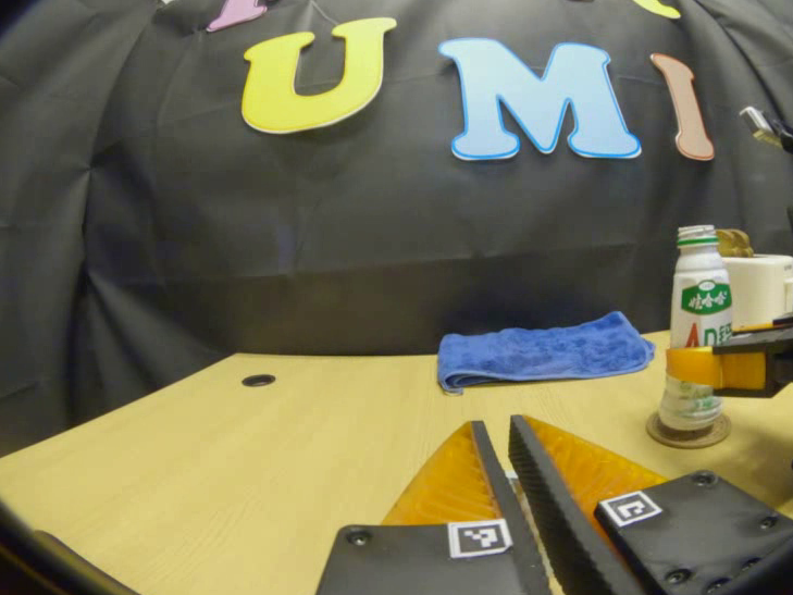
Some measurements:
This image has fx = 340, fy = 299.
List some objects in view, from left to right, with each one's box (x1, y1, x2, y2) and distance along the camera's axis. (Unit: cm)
yellow letter U: [241, 17, 397, 134]; 59.5 cm
blue towel: [438, 311, 654, 395]; 46.7 cm
blue letter M: [438, 38, 641, 160]; 54.5 cm
white container: [658, 225, 733, 431]; 20.5 cm

